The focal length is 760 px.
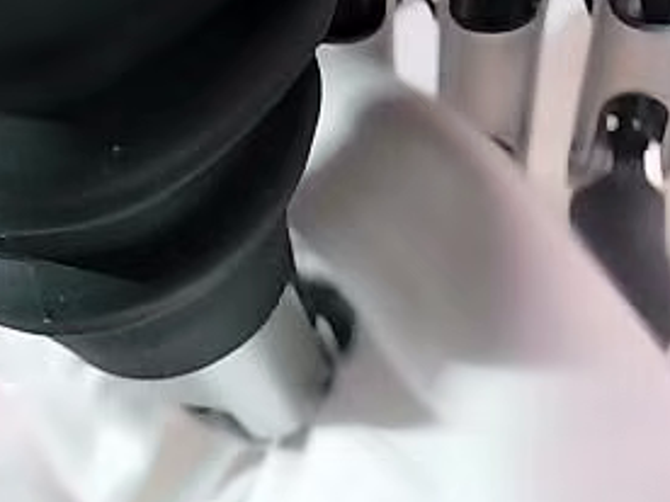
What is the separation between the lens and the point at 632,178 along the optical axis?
140mm

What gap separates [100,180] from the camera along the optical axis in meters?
0.063

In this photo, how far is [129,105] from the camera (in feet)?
0.203

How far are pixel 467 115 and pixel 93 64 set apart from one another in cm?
9.4

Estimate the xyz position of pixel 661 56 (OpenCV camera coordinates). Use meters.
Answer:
(0.054, -0.031, 0.131)

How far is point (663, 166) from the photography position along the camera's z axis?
0.475ft

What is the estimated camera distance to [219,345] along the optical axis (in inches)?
3.24

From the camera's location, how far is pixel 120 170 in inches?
2.47

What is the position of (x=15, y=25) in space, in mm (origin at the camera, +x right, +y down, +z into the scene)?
(-21, -14, 54)

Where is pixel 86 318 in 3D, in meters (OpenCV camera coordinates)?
(-0.022, 0.006, 0.070)

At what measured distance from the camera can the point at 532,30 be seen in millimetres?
139

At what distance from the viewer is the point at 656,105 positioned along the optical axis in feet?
0.454

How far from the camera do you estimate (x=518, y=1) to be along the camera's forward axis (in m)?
0.135
